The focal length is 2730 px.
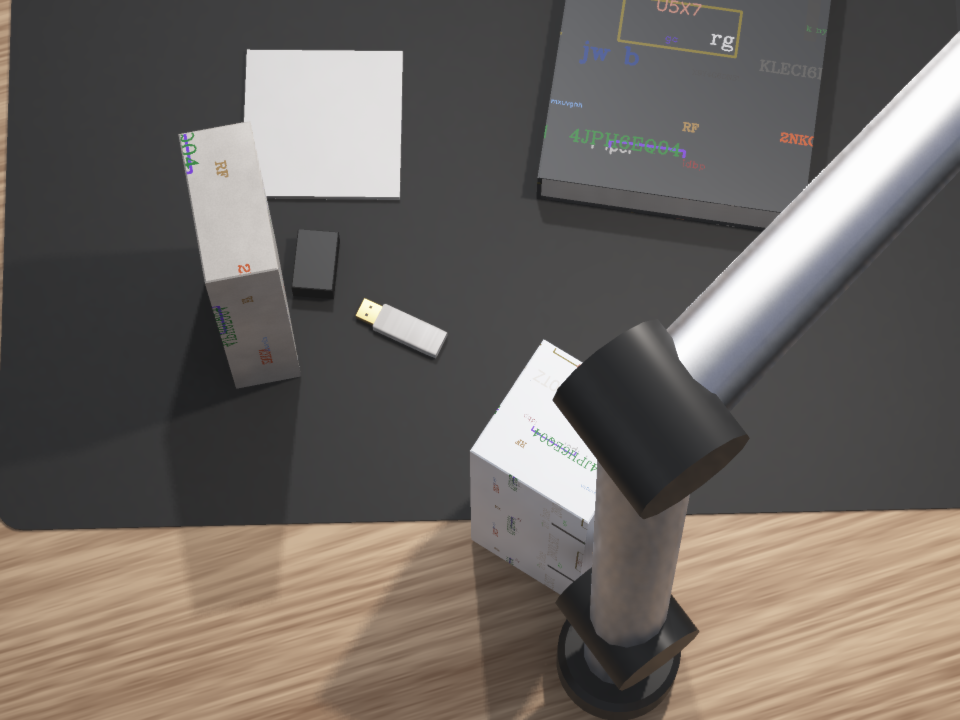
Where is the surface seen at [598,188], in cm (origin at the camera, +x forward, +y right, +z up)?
(159.8, 6.9, 10.0)

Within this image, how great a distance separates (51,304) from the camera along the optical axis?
63.16 inches

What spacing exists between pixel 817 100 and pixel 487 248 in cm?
21.2

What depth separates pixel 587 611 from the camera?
1410 millimetres

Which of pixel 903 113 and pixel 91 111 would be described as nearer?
pixel 903 113

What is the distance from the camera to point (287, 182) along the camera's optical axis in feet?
5.321

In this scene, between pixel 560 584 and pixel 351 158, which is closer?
pixel 560 584

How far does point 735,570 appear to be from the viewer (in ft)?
5.112

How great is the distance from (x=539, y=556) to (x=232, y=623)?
7.29 inches

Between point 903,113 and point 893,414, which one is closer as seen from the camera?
point 903,113

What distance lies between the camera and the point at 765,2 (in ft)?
5.327

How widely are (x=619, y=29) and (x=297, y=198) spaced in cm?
21.6

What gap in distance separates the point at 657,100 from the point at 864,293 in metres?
0.166

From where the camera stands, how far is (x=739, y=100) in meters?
1.605

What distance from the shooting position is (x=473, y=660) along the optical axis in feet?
5.061

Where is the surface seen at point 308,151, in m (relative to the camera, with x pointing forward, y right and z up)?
(1.628, -0.102, 0.124)

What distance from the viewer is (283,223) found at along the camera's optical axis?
1619mm
